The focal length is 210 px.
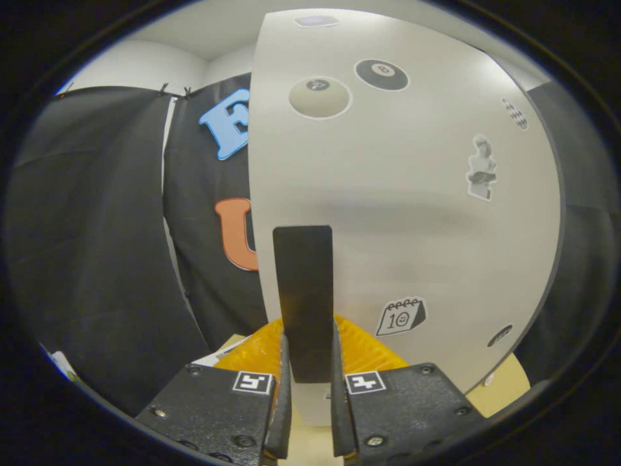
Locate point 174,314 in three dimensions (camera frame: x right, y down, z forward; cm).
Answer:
(-60.2, 41.2, 71.0)

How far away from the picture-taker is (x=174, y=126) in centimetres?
72.8

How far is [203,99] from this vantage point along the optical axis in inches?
28.28

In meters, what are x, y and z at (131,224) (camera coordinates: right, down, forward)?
(-0.709, -0.043, 0.593)

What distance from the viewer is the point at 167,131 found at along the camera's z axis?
71.9 cm

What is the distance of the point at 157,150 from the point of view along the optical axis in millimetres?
676

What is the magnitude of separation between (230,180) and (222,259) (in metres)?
0.337

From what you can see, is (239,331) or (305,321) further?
(239,331)

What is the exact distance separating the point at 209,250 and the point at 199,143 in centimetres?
53.2

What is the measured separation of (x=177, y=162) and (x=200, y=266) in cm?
54.2

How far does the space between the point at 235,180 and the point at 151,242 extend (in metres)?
0.465

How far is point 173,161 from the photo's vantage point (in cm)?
74.2

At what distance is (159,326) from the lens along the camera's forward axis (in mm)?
627

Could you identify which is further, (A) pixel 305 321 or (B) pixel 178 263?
(B) pixel 178 263

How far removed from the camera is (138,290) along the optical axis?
1.916 ft

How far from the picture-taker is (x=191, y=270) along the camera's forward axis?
0.768 m

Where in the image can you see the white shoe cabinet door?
(406,213)
